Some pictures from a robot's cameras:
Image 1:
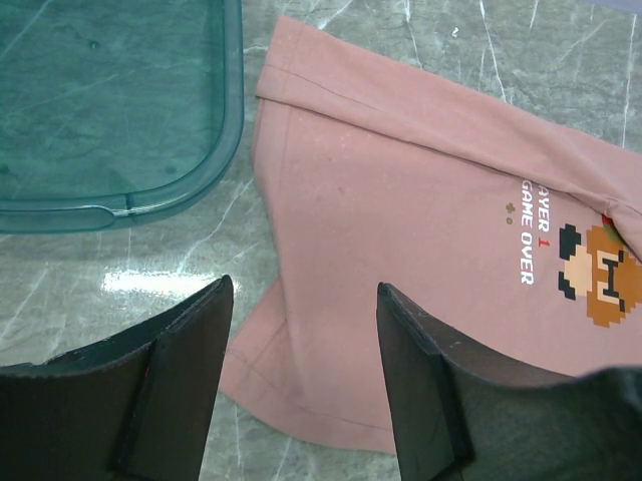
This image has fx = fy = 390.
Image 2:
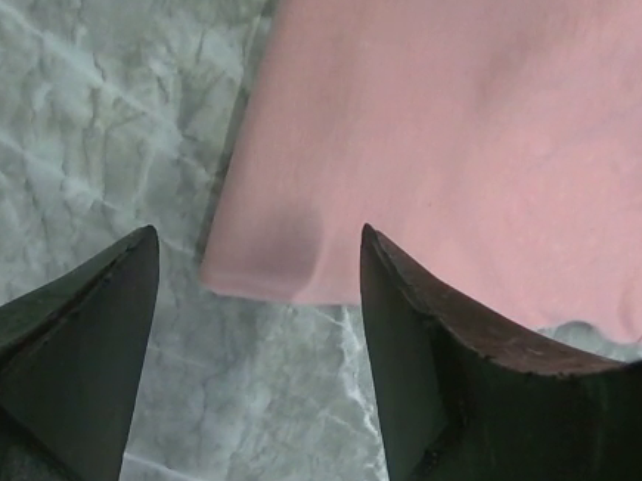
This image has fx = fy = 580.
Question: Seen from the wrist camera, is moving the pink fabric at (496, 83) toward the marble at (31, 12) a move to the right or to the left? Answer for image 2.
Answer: left

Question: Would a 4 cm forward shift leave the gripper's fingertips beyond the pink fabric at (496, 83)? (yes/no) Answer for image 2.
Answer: No.

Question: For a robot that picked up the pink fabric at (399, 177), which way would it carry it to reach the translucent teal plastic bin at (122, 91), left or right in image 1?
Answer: left

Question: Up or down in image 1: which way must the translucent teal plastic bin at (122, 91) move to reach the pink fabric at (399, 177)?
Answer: down

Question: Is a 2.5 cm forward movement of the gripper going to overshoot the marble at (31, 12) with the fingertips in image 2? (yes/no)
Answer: No.

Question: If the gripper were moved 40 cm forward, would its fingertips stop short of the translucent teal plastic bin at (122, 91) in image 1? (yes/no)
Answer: No.

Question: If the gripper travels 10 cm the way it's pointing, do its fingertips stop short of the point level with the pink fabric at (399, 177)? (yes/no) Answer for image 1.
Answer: Yes.

